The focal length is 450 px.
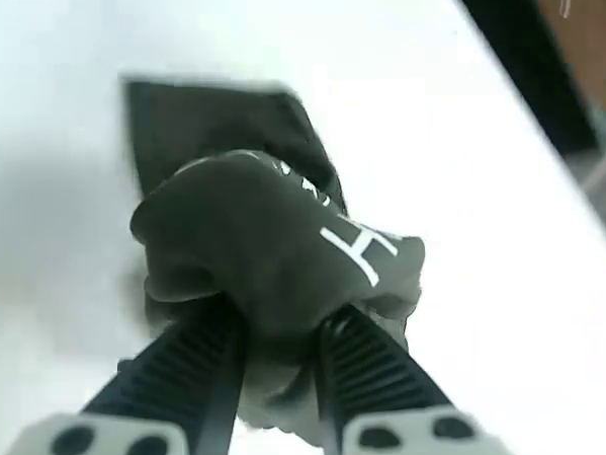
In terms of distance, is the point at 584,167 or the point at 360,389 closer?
the point at 360,389

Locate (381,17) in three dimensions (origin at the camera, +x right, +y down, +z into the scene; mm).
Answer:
(61, -162, 353)

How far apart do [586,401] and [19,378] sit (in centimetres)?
40.1

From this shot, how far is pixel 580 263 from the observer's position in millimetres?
382

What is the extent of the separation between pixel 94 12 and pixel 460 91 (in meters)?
0.271

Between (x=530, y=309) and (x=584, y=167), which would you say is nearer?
(x=530, y=309)

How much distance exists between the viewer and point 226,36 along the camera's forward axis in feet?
1.022

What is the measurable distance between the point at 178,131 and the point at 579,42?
0.967 m

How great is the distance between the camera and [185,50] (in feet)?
0.988

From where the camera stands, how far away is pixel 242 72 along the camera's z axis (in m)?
0.312

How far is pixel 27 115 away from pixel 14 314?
115 millimetres

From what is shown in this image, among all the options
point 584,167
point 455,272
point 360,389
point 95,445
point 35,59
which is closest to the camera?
point 95,445

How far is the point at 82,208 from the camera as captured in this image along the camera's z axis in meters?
0.271

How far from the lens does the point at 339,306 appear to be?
11.8 cm

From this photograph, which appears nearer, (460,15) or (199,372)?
(199,372)

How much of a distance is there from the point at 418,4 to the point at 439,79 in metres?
0.063

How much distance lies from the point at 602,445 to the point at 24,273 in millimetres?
436

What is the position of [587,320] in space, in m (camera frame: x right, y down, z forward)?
(0.233, 0.076, 0.375)

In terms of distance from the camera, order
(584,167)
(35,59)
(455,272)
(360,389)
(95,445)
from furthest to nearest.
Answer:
(584,167) > (455,272) > (35,59) > (360,389) > (95,445)

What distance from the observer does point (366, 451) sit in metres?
0.072

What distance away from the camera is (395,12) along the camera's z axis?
14.07 inches

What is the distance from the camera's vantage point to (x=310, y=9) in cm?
33.4

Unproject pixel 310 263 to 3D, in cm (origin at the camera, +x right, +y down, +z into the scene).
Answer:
(0.2, 0.9, 11.8)
